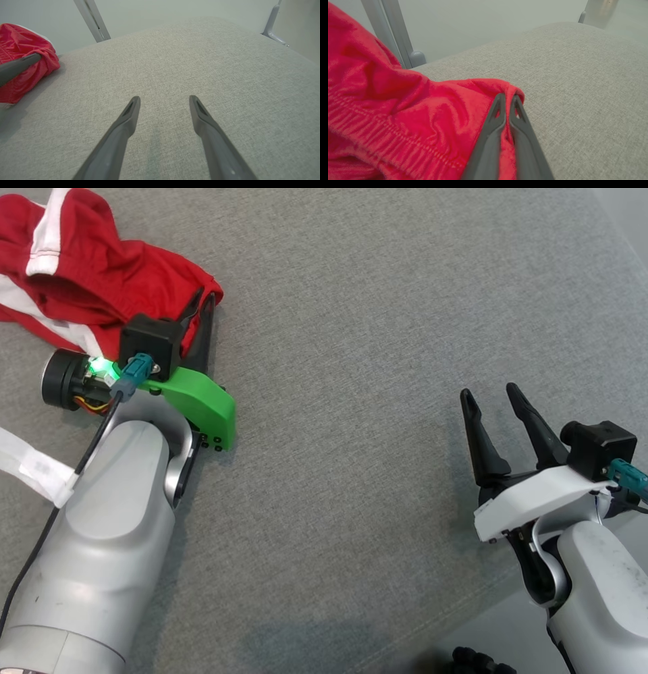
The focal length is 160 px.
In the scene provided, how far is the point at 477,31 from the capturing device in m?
0.576

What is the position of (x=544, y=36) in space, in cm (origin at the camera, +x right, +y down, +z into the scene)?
(11.4, -10.9, 31.6)

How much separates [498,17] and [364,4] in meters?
0.396

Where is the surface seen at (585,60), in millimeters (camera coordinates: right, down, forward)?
(148, -45, 232)

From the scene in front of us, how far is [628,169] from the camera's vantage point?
10.9 cm

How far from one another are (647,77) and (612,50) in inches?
3.24

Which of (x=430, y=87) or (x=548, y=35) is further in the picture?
(x=548, y=35)

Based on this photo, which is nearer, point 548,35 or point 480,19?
point 548,35

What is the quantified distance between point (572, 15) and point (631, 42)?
674 mm

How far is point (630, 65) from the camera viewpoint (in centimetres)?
22.9

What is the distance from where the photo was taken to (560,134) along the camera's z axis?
131 millimetres

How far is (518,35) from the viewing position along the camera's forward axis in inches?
12.59

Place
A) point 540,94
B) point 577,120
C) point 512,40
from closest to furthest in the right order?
1. point 577,120
2. point 540,94
3. point 512,40

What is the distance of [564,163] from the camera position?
0.368 feet

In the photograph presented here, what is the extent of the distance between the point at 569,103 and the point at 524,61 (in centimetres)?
9.1

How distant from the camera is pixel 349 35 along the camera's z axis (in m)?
0.092

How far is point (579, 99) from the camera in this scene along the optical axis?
0.165 meters

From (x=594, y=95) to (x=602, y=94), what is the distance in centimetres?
1.3

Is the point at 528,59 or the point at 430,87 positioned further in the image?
the point at 528,59

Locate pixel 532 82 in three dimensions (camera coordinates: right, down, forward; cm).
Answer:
(5.3, -0.9, 18.7)

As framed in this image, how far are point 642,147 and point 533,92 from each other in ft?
0.349

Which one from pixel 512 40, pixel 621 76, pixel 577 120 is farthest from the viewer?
pixel 512 40

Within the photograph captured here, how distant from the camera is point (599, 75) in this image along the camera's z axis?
0.200 m
